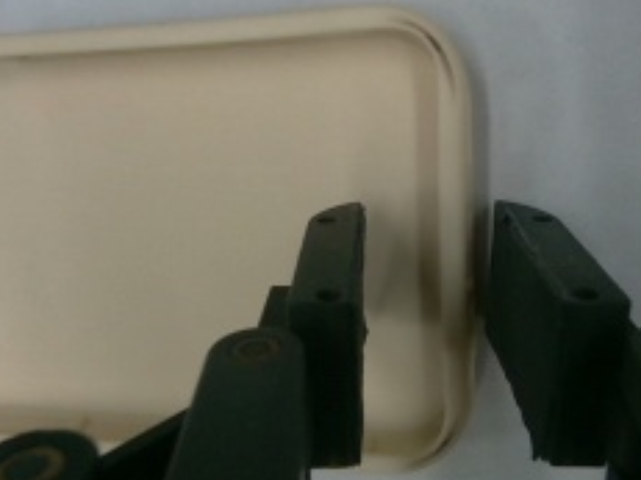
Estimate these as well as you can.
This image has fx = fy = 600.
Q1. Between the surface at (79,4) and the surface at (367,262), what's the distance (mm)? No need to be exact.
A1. 77 millimeters

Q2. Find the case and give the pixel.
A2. (140,223)

